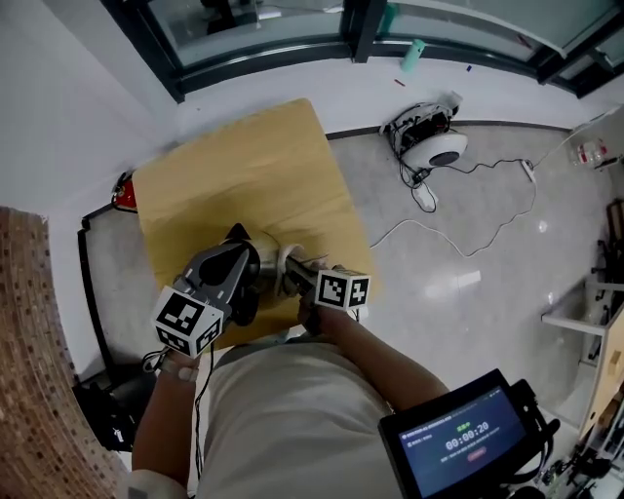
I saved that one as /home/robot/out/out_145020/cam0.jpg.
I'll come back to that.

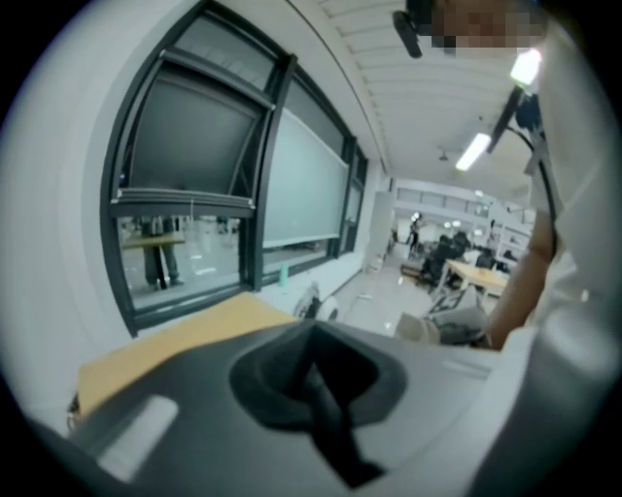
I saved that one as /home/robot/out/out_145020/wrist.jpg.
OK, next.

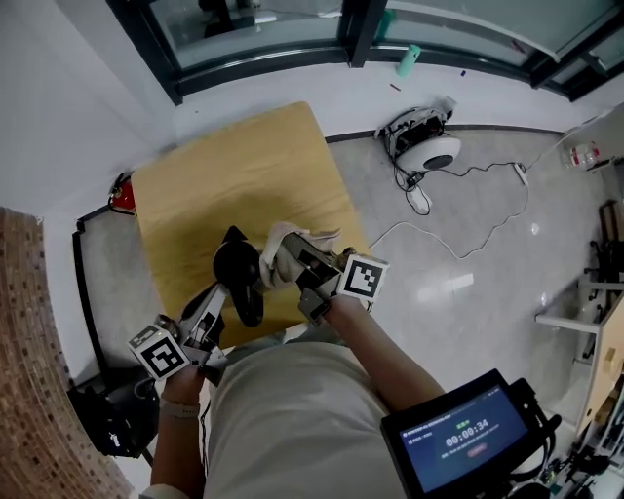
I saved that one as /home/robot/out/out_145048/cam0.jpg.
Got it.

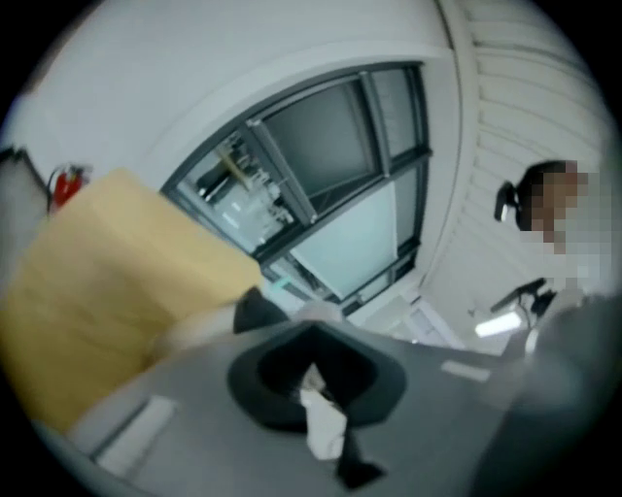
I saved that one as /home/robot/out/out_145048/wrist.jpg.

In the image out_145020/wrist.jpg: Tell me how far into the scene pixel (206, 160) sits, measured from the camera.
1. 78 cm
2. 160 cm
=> 1. 78 cm
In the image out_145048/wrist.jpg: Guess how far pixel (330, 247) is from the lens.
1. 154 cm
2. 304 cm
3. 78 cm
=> 1. 154 cm
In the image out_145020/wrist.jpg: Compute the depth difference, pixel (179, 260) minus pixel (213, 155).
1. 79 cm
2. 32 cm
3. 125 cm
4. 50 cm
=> 1. 79 cm
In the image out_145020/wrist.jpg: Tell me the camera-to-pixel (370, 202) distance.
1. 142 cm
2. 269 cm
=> 2. 269 cm
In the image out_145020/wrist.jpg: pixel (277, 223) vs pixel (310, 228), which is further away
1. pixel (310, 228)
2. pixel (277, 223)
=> 1. pixel (310, 228)
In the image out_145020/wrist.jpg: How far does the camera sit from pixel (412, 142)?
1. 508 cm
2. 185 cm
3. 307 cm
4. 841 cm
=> 2. 185 cm
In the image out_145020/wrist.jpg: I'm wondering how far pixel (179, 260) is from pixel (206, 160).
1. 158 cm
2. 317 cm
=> 1. 158 cm
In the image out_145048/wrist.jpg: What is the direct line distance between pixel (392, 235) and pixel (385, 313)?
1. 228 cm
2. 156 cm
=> 2. 156 cm
